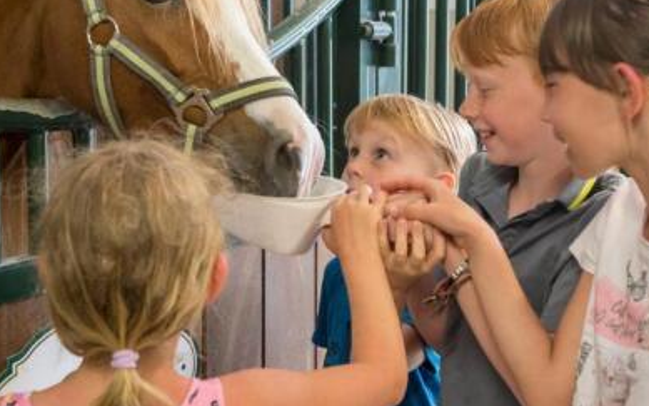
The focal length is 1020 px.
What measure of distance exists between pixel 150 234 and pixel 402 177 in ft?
1.06

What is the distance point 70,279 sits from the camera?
726 millimetres

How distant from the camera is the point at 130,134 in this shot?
3.90ft

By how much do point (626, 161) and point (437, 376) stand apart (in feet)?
1.82

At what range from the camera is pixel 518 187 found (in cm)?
111

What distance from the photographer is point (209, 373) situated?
4.58 feet

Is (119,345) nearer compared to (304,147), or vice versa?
(119,345)

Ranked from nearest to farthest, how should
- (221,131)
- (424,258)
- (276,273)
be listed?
(424,258) < (221,131) < (276,273)

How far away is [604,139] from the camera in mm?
842

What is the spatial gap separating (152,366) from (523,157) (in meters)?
0.47

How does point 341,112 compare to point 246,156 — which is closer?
point 246,156

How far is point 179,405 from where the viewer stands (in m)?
0.77

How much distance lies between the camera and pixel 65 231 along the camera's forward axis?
28.8 inches

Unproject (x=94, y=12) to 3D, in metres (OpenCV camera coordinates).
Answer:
(-0.26, -0.22, 1.15)

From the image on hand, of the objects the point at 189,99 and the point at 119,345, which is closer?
the point at 119,345

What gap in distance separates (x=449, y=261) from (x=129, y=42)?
45cm

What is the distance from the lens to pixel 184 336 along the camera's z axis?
49.3 inches

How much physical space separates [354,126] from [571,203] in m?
0.29

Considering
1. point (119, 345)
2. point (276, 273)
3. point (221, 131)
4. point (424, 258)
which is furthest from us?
point (276, 273)

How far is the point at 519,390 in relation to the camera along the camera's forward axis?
97cm

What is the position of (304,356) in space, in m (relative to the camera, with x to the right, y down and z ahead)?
(-0.03, 0.25, 1.65)

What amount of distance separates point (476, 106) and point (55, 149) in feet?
1.83

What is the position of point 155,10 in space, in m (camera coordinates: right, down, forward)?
(-0.19, -0.22, 1.15)
